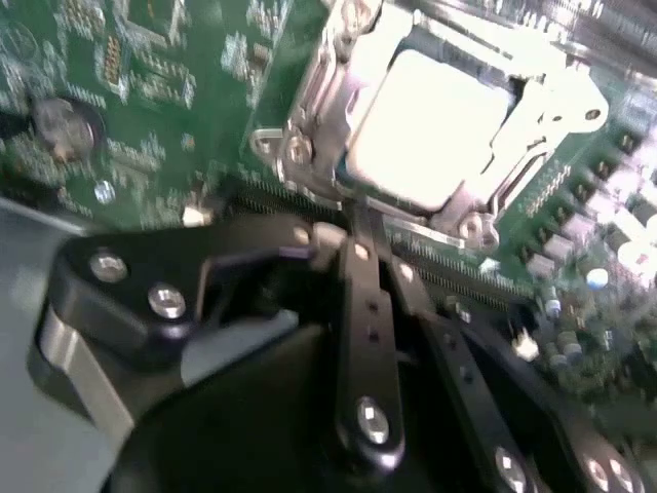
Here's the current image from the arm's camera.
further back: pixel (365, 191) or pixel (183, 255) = pixel (365, 191)
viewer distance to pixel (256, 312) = 10.9 cm
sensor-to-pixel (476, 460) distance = 6.4 cm
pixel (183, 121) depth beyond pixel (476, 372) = 5.6 cm
